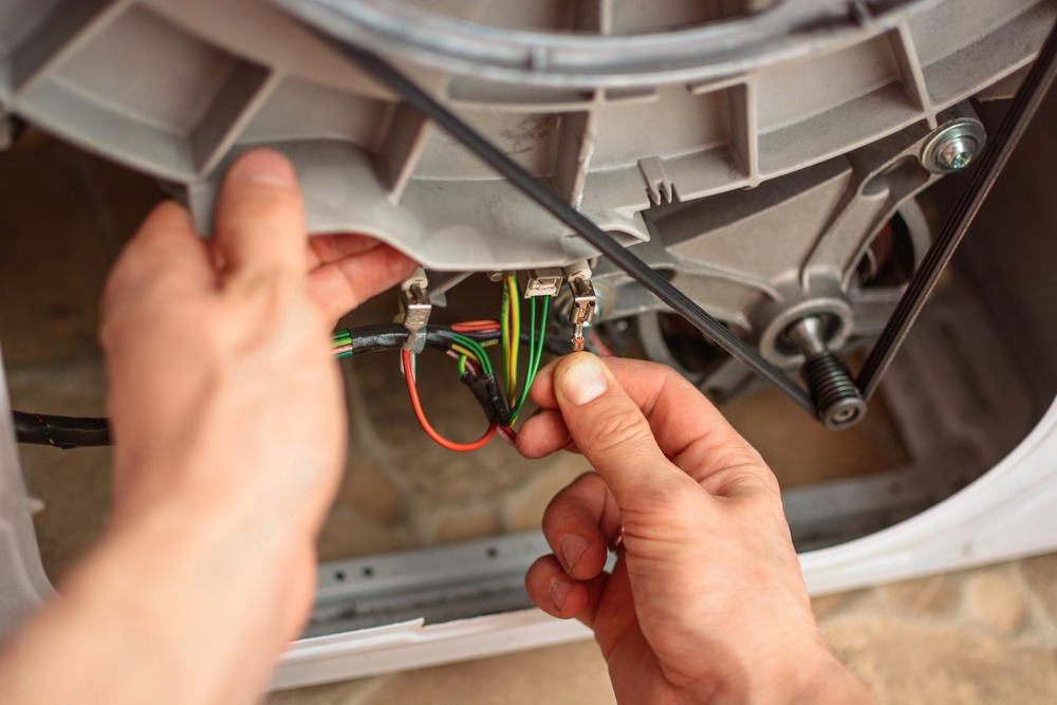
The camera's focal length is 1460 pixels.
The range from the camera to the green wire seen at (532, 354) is 0.632 m.
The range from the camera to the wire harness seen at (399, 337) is 0.619 m.
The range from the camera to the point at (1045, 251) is 0.752 m.
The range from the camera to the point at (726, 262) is 0.679 m.
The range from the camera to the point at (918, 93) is 0.593 m.
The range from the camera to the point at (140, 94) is 0.533 m.
